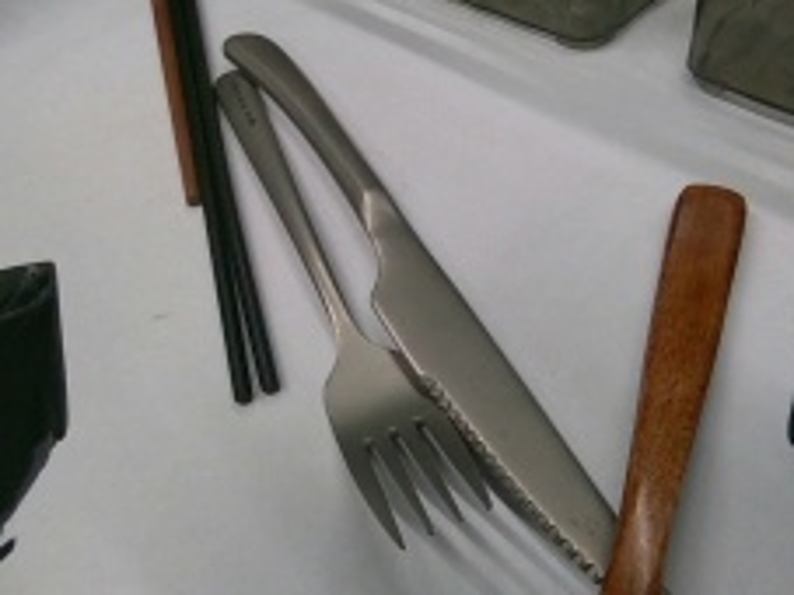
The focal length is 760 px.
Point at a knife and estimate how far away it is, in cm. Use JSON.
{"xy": [470, 379], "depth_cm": 16.6}
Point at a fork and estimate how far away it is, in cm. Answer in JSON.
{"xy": [393, 428], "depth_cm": 16.3}
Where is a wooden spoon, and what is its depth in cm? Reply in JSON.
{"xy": [708, 222], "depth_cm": 17.8}
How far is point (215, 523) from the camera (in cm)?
16.1
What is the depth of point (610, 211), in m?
0.195
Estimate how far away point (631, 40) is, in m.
0.240
